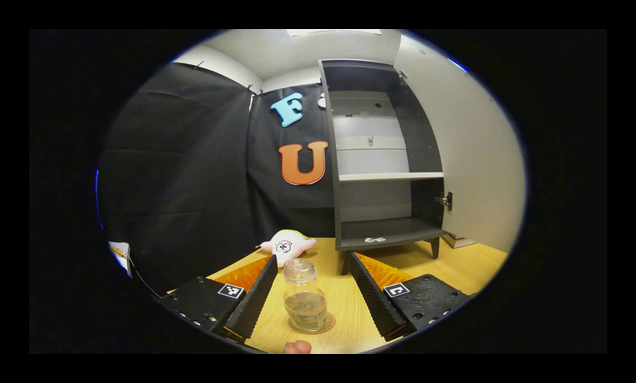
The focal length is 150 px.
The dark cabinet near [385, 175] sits 32 centimetres from the camera.
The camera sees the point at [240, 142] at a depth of 81 centimetres.
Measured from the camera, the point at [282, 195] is 84 centimetres away.
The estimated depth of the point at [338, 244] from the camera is 35 centimetres.
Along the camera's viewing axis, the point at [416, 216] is 50 centimetres out.
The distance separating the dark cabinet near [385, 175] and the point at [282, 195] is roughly 64 centimetres.
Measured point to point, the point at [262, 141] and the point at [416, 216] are 100 centimetres apart.
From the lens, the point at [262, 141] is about 86 centimetres away.
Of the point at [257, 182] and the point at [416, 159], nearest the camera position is the point at [416, 159].
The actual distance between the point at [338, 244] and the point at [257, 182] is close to 69 centimetres.
